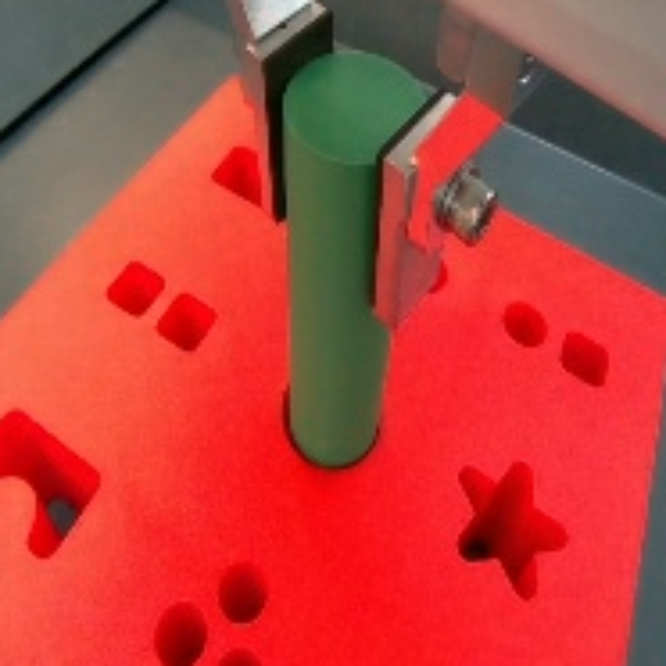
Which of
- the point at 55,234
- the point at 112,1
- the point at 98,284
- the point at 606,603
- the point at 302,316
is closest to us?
the point at 302,316

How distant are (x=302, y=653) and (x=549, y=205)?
0.879 ft

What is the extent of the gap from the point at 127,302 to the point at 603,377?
0.193 meters

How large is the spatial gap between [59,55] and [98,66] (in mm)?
25

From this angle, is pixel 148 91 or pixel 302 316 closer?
pixel 302 316

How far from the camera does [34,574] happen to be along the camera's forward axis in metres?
0.159

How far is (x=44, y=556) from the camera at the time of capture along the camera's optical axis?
0.176 metres

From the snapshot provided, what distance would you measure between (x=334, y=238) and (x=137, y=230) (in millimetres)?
132

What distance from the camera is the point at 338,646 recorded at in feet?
0.524

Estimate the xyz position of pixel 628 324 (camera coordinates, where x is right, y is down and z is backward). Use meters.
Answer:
(0.122, -0.003, -0.234)

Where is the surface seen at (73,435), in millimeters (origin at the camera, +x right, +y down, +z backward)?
(-87, 26, -183)

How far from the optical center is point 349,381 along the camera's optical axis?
16.3cm

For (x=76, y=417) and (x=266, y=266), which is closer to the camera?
(x=76, y=417)

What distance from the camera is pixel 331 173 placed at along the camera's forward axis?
0.118 m

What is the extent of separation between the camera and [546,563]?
0.586ft

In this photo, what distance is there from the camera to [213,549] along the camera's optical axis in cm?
16.9

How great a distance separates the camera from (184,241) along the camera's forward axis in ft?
0.759

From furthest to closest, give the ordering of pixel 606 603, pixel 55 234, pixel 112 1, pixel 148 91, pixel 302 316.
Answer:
pixel 112 1 → pixel 148 91 → pixel 55 234 → pixel 606 603 → pixel 302 316

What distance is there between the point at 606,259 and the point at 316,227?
0.846 feet

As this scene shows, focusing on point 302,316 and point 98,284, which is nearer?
point 302,316

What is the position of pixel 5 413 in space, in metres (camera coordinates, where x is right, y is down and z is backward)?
(-0.111, 0.020, -0.184)

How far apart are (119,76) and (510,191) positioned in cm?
25.6

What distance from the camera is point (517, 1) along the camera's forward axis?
7.5cm
